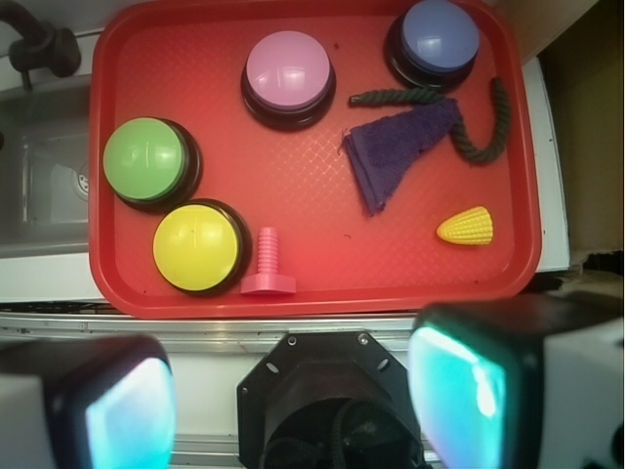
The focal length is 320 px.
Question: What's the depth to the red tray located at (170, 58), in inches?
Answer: ~11.7 in

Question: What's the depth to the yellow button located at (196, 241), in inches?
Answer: ~10.2 in

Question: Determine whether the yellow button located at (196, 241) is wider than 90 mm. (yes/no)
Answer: no

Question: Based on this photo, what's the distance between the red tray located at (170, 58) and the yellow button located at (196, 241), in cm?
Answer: ~18.4 cm

